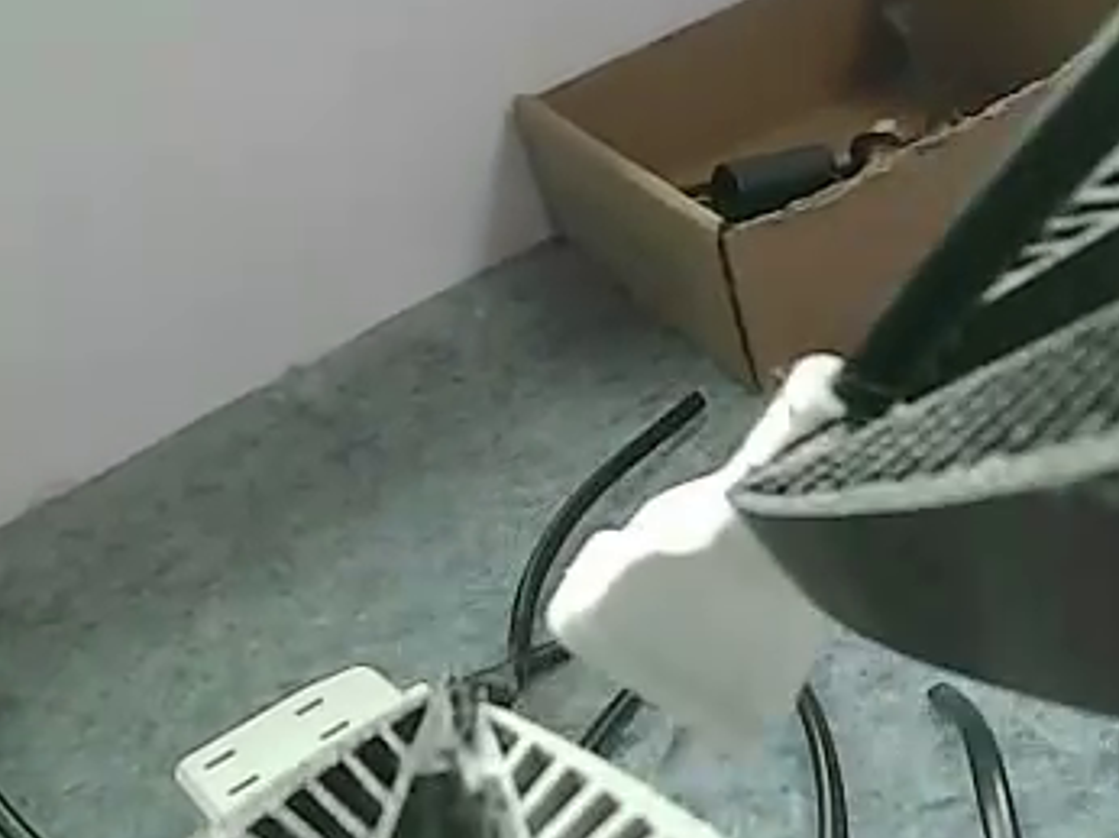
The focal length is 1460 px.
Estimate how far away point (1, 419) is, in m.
0.458
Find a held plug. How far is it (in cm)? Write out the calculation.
Location: (690, 593)
Endpoints: (684, 482), (823, 644)
Size in the image = √((823 − 684)² + (644 − 482)²) = 213 px
True size ≈ 2.0 cm
Depth = focal length × true size ÷ size in the image = 1460 × 2.0 ÷ 213 = 13.7 cm
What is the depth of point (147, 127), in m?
0.442
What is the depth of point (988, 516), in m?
0.079
